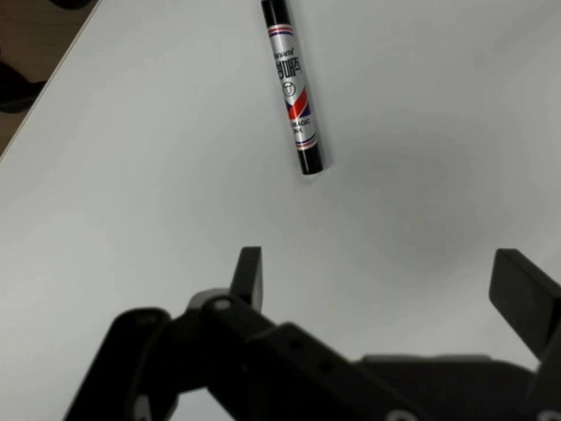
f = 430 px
Operator: When you look at this photo, can you tell me which of the two, the spot at pixel (140,174) or the spot at pixel (541,66), is positioned farther away from the camera that took it?
A: the spot at pixel (541,66) B: the spot at pixel (140,174)
Robot: B
Operator: What's the z-distance of the spot at pixel (431,178) from the camera?
A: 558 mm B: 1023 mm C: 1875 mm D: 305 mm
Robot: D
Operator: What's the range from the camera to the spot at pixel (96,67)?
A: 682 mm B: 141 mm C: 310 mm D: 1499 mm
Robot: C
